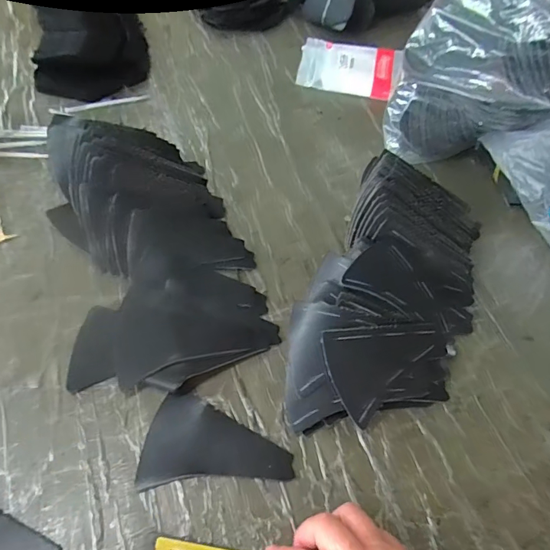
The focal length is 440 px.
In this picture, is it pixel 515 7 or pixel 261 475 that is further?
pixel 515 7

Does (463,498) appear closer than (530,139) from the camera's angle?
Yes

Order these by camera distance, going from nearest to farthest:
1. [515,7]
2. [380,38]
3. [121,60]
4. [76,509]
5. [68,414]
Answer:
[76,509] < [68,414] < [515,7] < [121,60] < [380,38]

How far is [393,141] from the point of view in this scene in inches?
22.48

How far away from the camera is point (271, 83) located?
25.65 inches

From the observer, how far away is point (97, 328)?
41.9 cm

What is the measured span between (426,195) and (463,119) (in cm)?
13.7

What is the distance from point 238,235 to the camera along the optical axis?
1.629 feet

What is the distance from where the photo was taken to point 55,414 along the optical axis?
373 millimetres

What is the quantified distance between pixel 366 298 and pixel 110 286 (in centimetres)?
25.7

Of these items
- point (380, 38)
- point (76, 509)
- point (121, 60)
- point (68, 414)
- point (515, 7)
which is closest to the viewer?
point (76, 509)

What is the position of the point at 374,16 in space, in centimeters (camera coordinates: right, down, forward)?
(16.4, -42.8, 72.4)

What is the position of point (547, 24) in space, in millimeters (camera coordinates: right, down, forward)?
(270, -247, 433)

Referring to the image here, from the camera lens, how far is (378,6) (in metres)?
0.72

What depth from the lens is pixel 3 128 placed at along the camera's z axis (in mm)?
548

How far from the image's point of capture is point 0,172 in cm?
51.4

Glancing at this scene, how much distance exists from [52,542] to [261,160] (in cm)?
44.7

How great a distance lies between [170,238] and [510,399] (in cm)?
37.3

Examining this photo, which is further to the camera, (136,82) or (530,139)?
(136,82)

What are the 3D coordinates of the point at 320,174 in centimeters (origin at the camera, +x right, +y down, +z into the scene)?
(5.8, -12.8, 56.1)

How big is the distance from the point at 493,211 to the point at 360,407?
32.2 cm

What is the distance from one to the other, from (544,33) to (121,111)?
49.8 centimetres

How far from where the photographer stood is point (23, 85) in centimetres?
59.5
